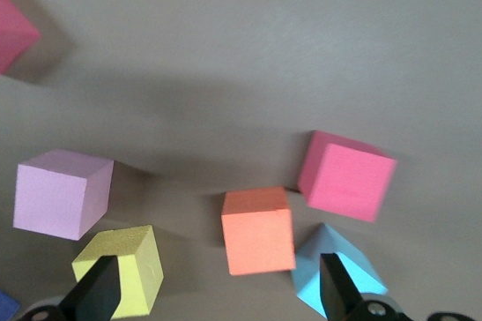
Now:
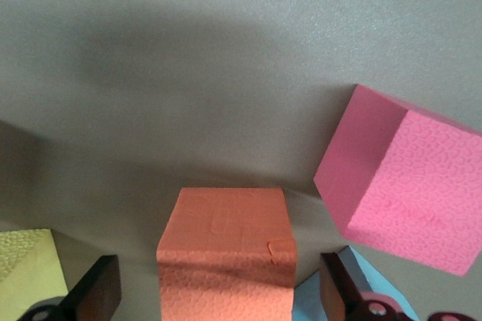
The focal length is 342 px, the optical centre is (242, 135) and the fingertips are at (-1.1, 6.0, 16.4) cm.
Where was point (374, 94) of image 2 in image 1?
[324, 134]
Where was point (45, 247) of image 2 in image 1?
[151, 234]
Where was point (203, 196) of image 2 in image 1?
[239, 193]
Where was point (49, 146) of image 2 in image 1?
[151, 177]
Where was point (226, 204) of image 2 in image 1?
[252, 195]
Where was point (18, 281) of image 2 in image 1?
[144, 248]
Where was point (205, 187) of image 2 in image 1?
[240, 190]
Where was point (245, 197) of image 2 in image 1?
[262, 192]
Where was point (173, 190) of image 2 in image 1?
[219, 196]
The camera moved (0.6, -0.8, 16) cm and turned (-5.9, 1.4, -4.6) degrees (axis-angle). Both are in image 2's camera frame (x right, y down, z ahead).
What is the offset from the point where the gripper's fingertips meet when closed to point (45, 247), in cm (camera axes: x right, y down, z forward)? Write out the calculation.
Match in image 1: (151, 234)
Lens distortion: small
Without the rotation = (151, 234) rotated by (5.9, -1.4, 4.6) degrees = (138, 190)
Disparity in x = 138 - 45 = 93 px
Pixels from centre = 138 - 242 = -104 px
Depth = (focal length * move right - pixels from centre * move ahead) / disparity = (342 * 0.6 - (-104) * 16) / 93 = (205.2 - (-1664)) / 93 = 1869.2 / 93 = 20.1 cm
Right of the camera: about -11.8 cm
Down from the camera: about 6.6 cm
From the fingertips = (right, down, depth) - fingertips = (-11.8, 6.6, 20.1) - (-1.1, 6.0, 16.4) = (-10.7, 0.6, 3.7) cm
Between the fingers? no
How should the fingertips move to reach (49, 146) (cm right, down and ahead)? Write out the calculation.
Match in image 1: (151, 177)
Lens distortion: small
Without the rotation = (151, 177) rotated by (5.9, -1.4, 4.6) degrees = (141, 134)
Disparity in x = 141 - 49 = 92 px
Pixels from centre = 141 - 242 = -101 px
Depth = (focal length * move right - pixels from centre * move ahead) / disparity = (342 * 0.6 - (-101) * 16) / 92 = (205.2 - (-1616)) / 92 = 1821.2 / 92 = 19.8 cm
Right of the camera = (x - centre x) * depth / focal length = (49 - 242) * 19.8 / 342 = -11.2 cm
Down from the camera = (y - centre y) * depth / focal length = (146 - 135) * 19.8 / 342 = 0.6 cm
From the fingertips = (right, down, depth) - fingertips = (-11.2, 0.6, 19.8) - (-1.1, 6.0, 16.4) = (-10.1, -5.4, 3.4) cm
Between the fingers? no
